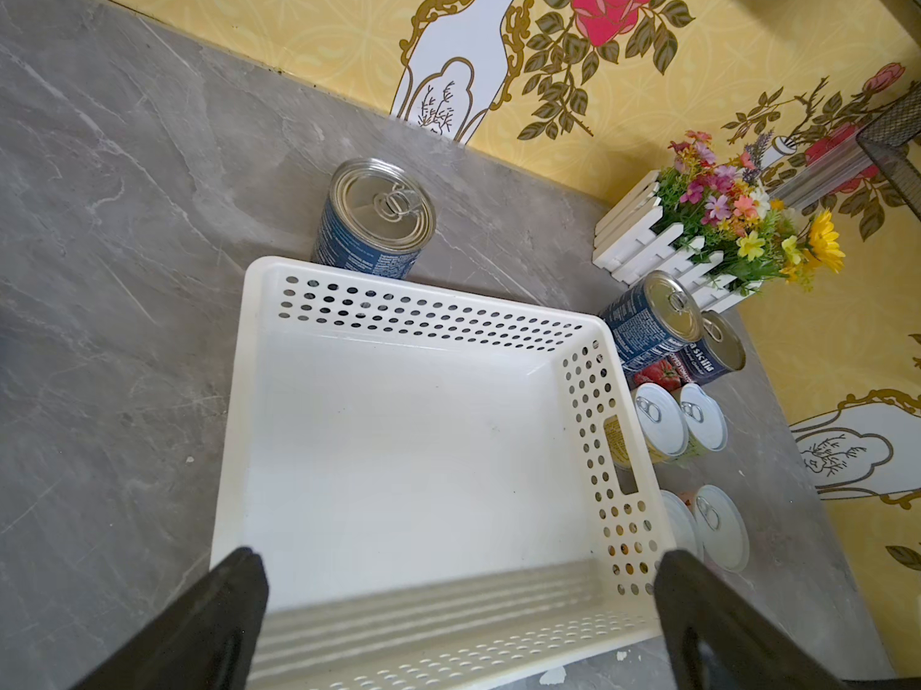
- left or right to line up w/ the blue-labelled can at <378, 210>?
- Left.
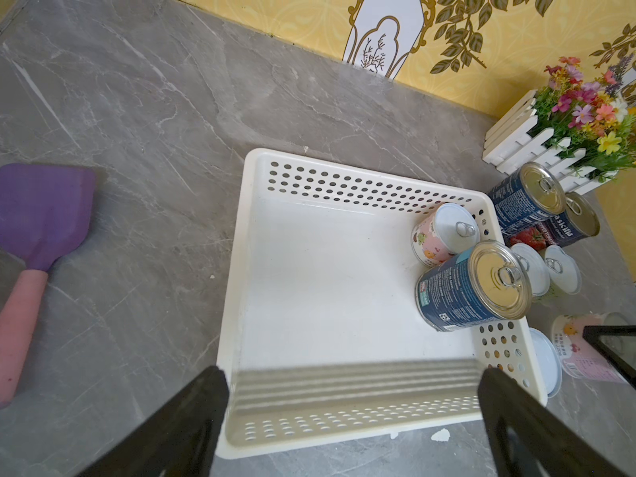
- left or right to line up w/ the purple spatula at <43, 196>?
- Left.
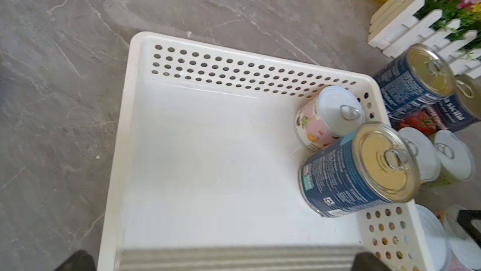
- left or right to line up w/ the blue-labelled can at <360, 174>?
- Right.
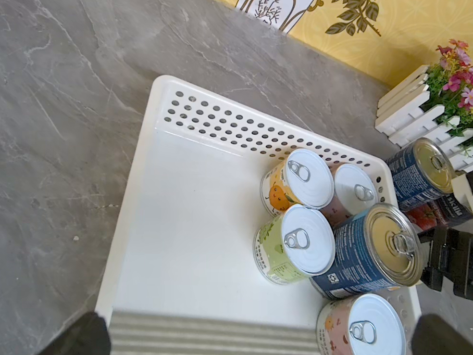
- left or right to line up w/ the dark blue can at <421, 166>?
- Right.
